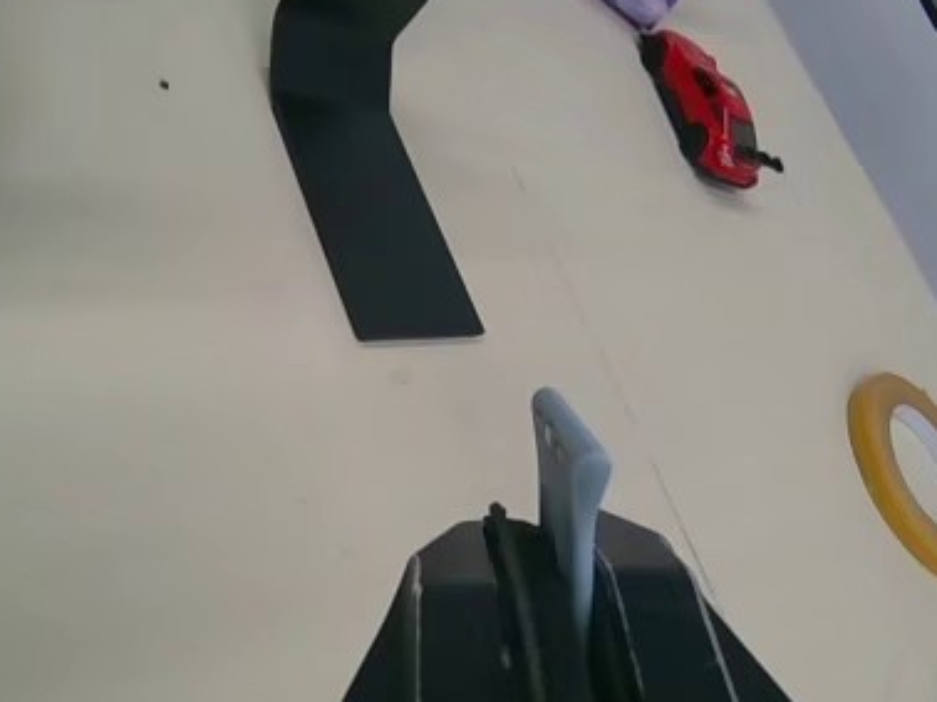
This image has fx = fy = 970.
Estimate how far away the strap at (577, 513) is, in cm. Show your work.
Actual span ≈ 1.7 cm
Edge pixels: (568, 405), (587, 620)
Span in the image = √((587 − 568)² + (620 − 405)²) = 216 px
Depth = focal length × actual span / span in the image = 970 × 1.7 / 216 = 7.6 cm
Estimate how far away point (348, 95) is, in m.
0.338
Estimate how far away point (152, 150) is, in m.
0.279
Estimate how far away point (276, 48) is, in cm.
31.8
